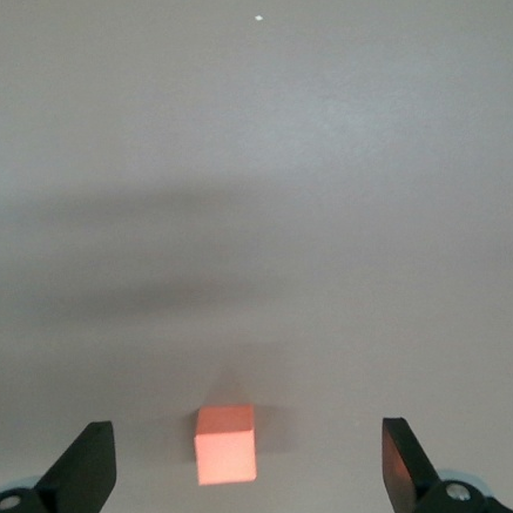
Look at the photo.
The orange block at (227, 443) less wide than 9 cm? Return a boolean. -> true
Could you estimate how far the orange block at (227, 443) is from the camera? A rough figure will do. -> 19 in
